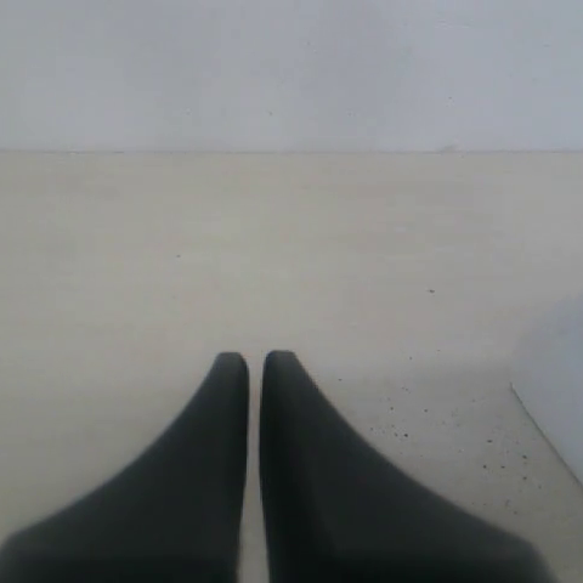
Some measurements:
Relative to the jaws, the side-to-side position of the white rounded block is 17.4 centimetres to the right.
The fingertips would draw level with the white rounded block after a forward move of 18.6 centimetres.
